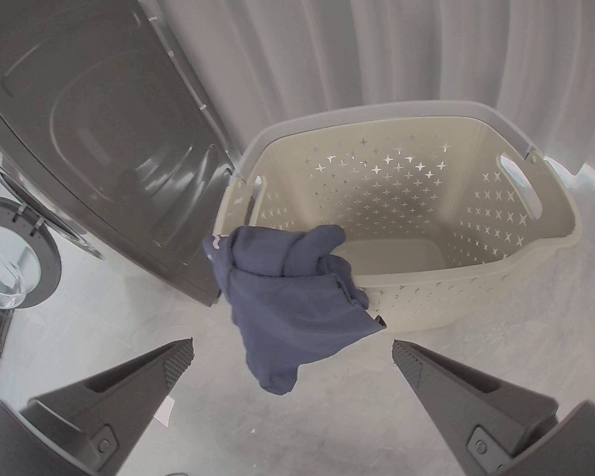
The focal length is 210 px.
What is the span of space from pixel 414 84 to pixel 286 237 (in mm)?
565

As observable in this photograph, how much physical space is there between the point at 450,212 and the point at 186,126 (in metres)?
0.610

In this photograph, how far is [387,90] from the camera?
1.536 ft

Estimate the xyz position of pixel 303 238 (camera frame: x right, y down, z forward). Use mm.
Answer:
(5, 0, 180)

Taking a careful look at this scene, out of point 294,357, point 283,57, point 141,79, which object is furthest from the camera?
point 283,57

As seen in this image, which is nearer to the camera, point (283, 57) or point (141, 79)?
point (141, 79)

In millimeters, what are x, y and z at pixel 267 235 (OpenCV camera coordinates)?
(-26, -2, 184)

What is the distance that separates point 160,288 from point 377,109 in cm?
80.6

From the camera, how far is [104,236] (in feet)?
0.904

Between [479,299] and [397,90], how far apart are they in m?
0.523

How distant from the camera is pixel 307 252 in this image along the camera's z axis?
16.4 centimetres

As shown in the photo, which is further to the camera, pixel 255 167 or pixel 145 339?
pixel 145 339

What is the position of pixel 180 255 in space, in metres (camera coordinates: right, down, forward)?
(-0.262, 0.039, 0.439)

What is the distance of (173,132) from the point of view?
0.388 meters

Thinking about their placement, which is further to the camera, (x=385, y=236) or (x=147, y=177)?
(x=385, y=236)

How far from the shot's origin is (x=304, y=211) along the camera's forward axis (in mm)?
467

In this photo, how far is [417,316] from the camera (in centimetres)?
29.3

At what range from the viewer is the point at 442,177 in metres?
0.345

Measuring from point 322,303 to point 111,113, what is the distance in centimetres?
43.6

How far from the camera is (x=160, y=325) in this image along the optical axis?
57.8 cm

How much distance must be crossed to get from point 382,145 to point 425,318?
11.40 inches

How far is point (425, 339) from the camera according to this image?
387mm

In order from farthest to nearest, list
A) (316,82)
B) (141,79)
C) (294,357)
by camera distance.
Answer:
1. (316,82)
2. (141,79)
3. (294,357)
